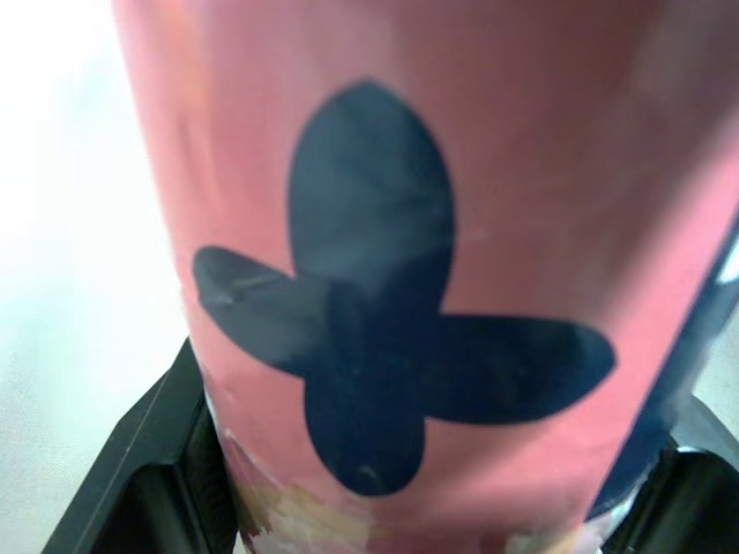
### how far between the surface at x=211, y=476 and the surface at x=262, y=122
My estimate is 5.0 cm.

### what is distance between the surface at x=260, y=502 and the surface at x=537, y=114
About 5.9 cm apart.

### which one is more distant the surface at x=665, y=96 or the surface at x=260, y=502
It would be the surface at x=260, y=502.

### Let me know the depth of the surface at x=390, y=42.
Approximately 3.9 cm.

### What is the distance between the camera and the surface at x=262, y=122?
4.5 cm, roughly.

